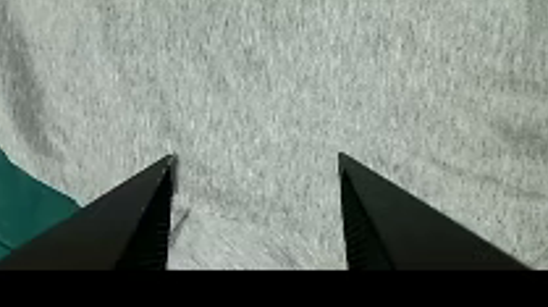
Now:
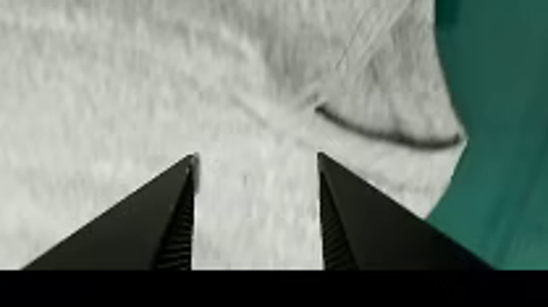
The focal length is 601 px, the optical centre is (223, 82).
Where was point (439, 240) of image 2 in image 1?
on the gripper
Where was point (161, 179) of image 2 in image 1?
on the gripper
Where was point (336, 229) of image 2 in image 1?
on the gripper
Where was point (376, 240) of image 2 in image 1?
on the gripper
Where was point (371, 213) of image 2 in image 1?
on the gripper
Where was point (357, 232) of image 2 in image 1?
on the gripper
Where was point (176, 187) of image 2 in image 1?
on the gripper
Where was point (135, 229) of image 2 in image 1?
on the gripper
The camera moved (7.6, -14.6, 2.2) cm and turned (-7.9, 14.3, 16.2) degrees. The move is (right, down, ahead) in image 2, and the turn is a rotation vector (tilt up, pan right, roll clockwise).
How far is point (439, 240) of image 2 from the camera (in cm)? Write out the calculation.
Same point in image 1: it moves with the camera, so can't triangulate
Estimated depth ≈ 11.9 cm
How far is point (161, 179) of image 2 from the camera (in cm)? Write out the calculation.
Same point in image 1: it moves with the camera, so can't triangulate
Estimated depth ≈ 14.6 cm
